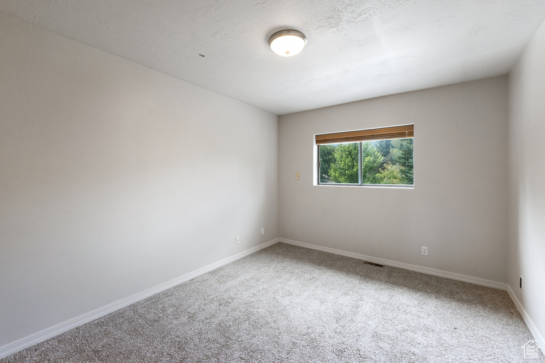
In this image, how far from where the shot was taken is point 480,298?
2.54 meters

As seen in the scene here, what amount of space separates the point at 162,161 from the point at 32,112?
1.11m

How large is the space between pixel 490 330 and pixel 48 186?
3786 millimetres

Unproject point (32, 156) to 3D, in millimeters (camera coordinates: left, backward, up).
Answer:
(1849, -1898, 192)

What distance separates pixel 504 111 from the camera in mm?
2719

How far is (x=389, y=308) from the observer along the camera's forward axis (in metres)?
2.39

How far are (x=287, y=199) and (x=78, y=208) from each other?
310cm

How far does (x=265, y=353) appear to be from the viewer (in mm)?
1804

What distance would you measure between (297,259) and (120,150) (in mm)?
2742

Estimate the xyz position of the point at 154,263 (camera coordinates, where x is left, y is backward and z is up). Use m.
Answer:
(1.30, -2.72, -0.90)

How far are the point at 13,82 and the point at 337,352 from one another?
3098mm

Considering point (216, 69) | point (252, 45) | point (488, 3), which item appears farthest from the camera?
point (216, 69)

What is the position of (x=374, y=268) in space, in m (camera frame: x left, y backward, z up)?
(-1.40, -3.36, -1.19)

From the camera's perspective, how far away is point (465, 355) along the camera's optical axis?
1.77 m

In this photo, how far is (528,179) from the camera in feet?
6.89

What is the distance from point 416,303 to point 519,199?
1.38 metres

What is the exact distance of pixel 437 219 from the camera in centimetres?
312

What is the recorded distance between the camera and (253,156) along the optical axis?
4.05 metres

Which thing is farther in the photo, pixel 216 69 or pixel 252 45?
pixel 216 69

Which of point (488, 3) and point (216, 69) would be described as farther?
point (216, 69)

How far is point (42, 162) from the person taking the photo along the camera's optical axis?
1945 mm

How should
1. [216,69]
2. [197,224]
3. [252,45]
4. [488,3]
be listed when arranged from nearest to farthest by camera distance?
[488,3] → [252,45] → [216,69] → [197,224]

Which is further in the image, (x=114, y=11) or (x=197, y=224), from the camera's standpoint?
(x=197, y=224)
